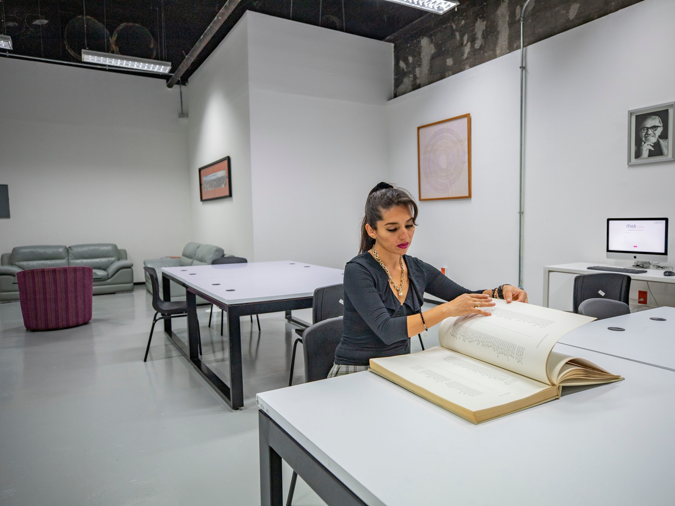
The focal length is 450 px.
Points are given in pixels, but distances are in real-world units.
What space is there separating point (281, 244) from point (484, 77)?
3.02 meters

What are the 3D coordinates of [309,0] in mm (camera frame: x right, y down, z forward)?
(-315, -2897, 5202)

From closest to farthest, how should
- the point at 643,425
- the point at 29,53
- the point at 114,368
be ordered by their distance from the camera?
1. the point at 643,425
2. the point at 114,368
3. the point at 29,53

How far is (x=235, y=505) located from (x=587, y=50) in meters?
4.34

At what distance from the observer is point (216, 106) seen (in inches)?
262

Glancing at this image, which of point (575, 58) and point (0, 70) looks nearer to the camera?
point (575, 58)

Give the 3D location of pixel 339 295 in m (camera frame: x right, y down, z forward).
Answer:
(0.01, 0.24, 2.50)

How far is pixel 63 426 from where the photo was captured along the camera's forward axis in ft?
8.27

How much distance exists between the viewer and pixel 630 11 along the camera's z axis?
3.57 metres

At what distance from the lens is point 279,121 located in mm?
5626

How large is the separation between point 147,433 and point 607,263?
12.0 ft

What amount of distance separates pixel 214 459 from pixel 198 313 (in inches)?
138

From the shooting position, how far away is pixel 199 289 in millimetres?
2976

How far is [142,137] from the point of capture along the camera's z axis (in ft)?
26.2

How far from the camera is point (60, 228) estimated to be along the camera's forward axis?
24.7ft

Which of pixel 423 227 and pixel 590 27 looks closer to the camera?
pixel 590 27

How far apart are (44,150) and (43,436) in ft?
21.0

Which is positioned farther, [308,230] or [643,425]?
[308,230]

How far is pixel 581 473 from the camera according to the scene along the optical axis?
692 mm

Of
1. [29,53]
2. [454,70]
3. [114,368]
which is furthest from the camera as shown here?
[29,53]

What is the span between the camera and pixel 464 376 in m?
1.06

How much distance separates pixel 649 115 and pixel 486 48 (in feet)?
6.45

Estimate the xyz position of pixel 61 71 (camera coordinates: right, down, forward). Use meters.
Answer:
(-4.40, -2.90, 7.38)
